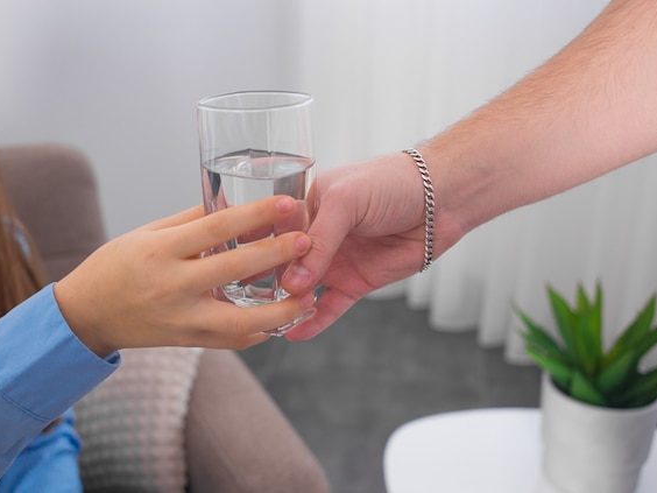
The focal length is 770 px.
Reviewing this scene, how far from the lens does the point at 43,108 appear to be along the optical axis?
229cm

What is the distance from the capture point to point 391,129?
2.64m

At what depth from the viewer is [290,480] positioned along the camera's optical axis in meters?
1.17

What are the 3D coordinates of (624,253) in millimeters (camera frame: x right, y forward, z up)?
(865, 2247, -20)

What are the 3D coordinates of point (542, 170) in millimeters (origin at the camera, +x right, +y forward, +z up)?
(273, 985, 97)

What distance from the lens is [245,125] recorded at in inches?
27.2

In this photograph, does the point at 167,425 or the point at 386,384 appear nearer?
the point at 167,425

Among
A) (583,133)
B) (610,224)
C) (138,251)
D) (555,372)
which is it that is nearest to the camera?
(138,251)

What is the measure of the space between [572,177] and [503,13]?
1445 mm

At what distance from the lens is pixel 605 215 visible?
2.22 metres

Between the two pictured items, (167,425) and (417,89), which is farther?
(417,89)

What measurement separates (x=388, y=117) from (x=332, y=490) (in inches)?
49.7

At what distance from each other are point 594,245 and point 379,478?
3.03 feet

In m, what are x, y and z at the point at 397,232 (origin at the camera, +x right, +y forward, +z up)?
(0.09, 1.03, 0.02)

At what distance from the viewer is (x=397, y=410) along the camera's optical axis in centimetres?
228

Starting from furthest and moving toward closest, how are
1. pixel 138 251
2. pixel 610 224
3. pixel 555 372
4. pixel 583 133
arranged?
pixel 610 224
pixel 555 372
pixel 583 133
pixel 138 251

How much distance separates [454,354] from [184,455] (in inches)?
57.6

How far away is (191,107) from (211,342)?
1.94 metres

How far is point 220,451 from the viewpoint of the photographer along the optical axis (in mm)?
1203

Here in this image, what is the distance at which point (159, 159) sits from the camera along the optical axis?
257 centimetres

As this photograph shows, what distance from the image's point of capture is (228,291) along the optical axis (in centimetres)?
78

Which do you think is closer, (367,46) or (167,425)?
(167,425)

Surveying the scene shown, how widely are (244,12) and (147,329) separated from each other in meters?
2.05
